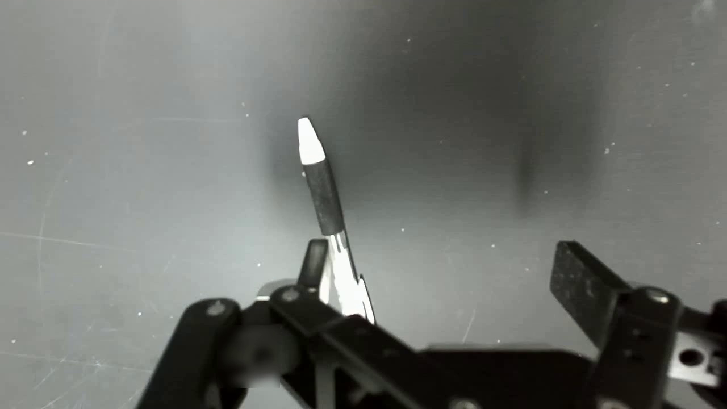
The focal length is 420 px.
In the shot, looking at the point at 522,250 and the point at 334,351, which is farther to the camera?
the point at 522,250

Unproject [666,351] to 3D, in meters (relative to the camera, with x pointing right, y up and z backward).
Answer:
(0.063, -0.030, -0.087)

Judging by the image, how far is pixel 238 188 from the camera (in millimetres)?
195

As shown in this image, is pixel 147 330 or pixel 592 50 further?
pixel 147 330

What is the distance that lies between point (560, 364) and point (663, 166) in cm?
16.5

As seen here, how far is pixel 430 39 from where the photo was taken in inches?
7.14

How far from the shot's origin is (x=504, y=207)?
0.679 feet

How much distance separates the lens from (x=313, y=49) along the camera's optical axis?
0.179 meters

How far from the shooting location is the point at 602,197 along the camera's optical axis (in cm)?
20.9

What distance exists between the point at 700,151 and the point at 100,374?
326 mm

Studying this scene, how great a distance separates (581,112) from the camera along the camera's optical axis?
19.5 centimetres

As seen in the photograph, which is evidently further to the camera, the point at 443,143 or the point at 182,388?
the point at 443,143

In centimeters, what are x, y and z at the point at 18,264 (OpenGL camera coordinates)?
(-16.6, -2.8, -20.0)

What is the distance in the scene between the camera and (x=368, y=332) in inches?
3.65

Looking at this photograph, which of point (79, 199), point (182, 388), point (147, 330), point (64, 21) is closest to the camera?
point (182, 388)

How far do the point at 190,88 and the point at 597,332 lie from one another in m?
0.181

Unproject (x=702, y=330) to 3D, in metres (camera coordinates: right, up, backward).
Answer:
(0.089, -0.033, -0.110)

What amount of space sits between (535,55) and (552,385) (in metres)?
0.150

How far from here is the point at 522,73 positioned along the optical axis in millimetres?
188

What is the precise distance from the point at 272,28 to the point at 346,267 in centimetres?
11.5

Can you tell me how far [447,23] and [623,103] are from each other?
92 mm

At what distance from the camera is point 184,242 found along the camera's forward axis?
0.202 m

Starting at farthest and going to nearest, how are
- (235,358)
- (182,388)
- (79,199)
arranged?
1. (79,199)
2. (235,358)
3. (182,388)
